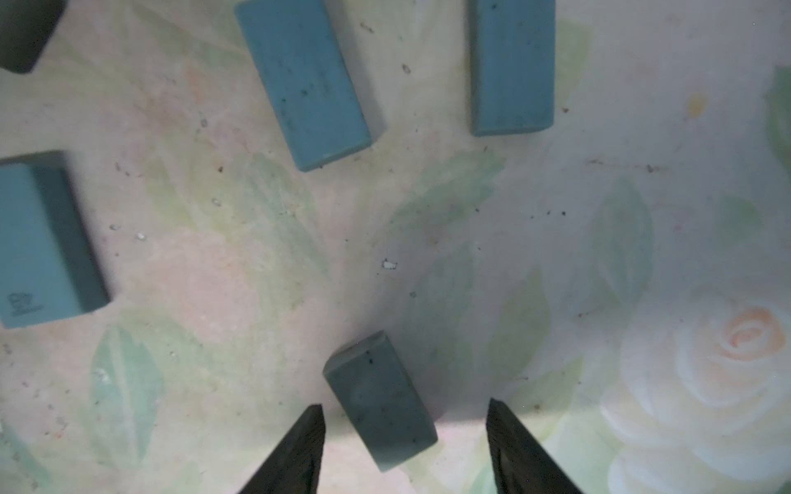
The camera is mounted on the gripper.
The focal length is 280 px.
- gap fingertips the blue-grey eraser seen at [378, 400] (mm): 8
